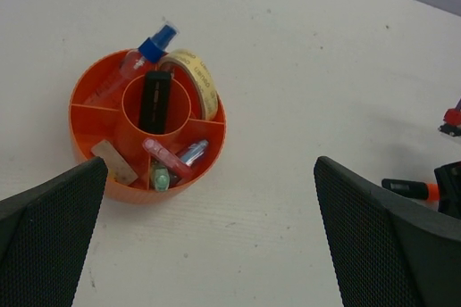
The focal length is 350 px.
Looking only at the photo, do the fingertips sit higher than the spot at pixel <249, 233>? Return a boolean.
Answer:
true
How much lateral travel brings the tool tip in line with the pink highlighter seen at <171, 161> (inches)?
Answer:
left 1.5 inches
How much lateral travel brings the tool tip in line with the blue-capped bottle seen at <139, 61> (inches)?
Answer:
left 2.9 inches
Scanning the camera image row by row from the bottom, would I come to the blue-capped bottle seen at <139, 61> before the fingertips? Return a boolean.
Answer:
false
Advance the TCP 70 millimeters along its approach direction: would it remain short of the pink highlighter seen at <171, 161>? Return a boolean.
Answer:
true
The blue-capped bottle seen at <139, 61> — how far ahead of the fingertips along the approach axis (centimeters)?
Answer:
approx. 18.8 centimeters
